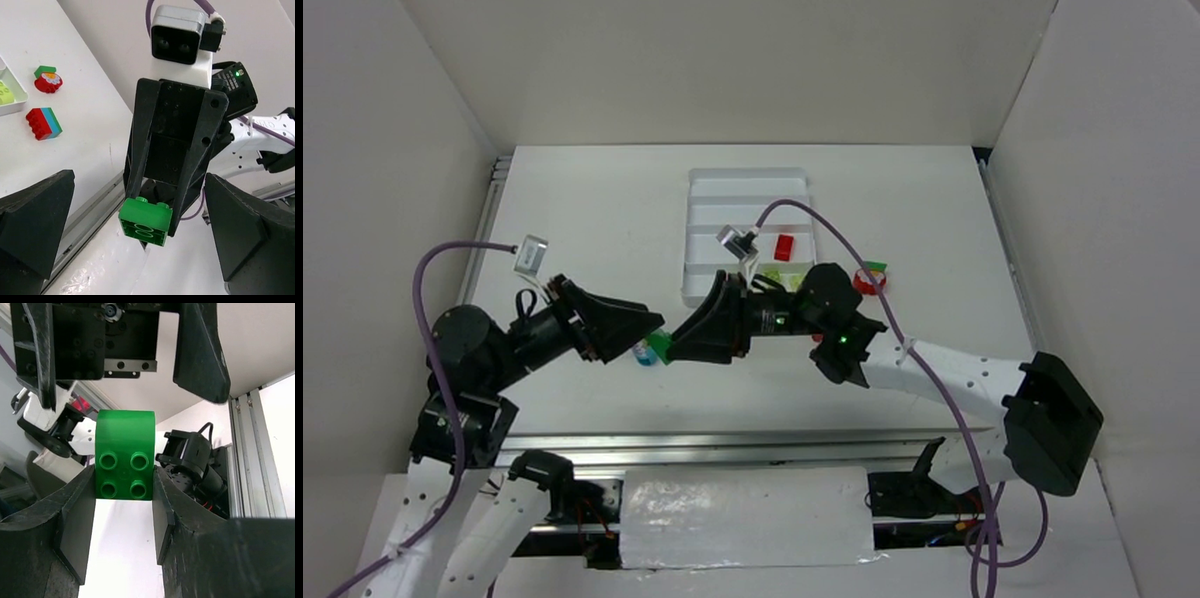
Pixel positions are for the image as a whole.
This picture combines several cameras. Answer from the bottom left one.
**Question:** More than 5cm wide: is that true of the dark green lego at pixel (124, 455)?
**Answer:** no

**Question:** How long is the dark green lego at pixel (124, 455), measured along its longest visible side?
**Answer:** 4.8cm

